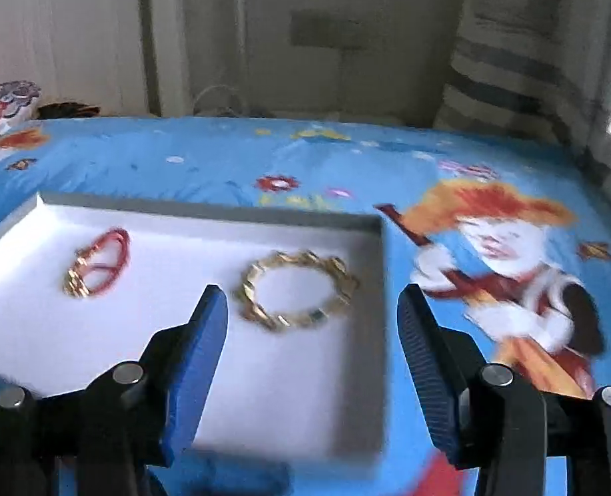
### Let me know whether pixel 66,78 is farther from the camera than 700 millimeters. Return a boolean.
True

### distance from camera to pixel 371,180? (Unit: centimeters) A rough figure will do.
38 centimeters.

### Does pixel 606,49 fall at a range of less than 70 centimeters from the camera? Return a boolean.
True

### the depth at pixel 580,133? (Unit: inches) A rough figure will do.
16 inches.

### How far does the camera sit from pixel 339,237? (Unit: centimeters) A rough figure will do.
28 centimeters.

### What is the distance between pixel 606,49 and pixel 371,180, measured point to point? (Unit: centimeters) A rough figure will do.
30 centimeters.

